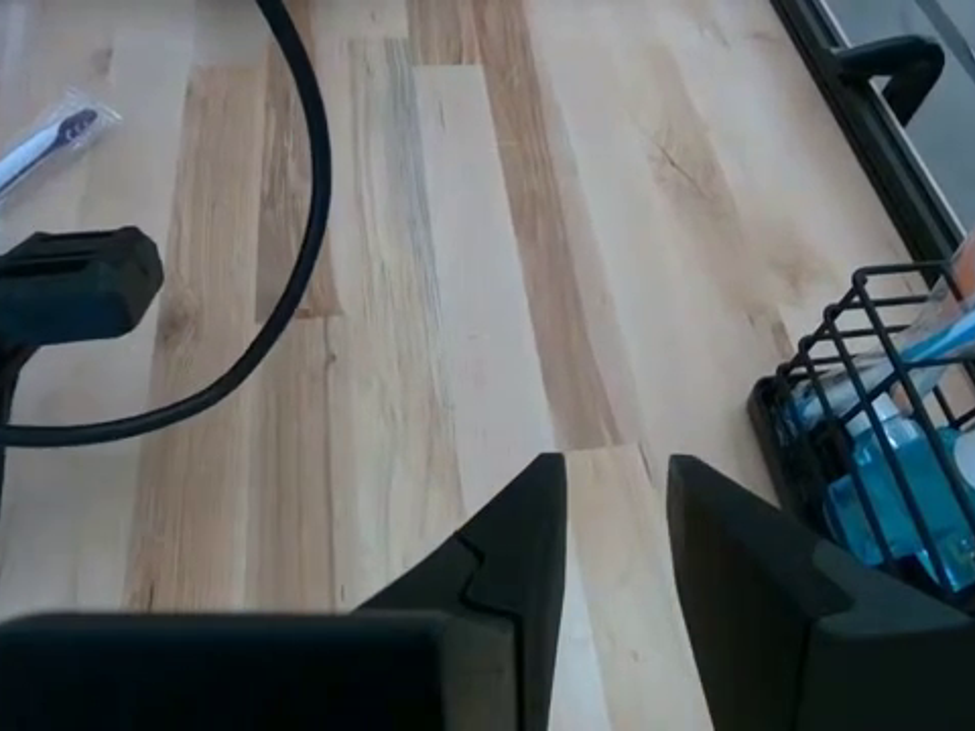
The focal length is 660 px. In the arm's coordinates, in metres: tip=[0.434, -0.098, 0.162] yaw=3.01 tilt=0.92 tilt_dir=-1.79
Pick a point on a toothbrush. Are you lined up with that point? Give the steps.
Toothbrush: pixel (7, 173)
Going straight down, the gripper lands at: (533, 648)
Error right in the picture ≈ -0.269 m
Error up in the picture ≈ 0.214 m
Picture right, in the arm's axes = (cos(yaw), sin(yaw)) = (cos(3.01), sin(3.01)) = (-0.991, 0.131)
Picture up, in the arm's axes = (-sin(yaw), cos(yaw)) = (-0.131, -0.991)
Move = error right · picture right + error up · picture up = -0.269 · (-0.991, 0.131) + 0.214 · (-0.131, -0.991) = (0.239, -0.247) m
New position = tip + move = (0.434, -0.098) + (0.239, -0.247) = (0.673, -0.345) m
Length of the move = √(0.239² + (-0.247)²) = 0.344 m
Lined up (within 0.02 m)? 0.344 ≥ 0.02, so no
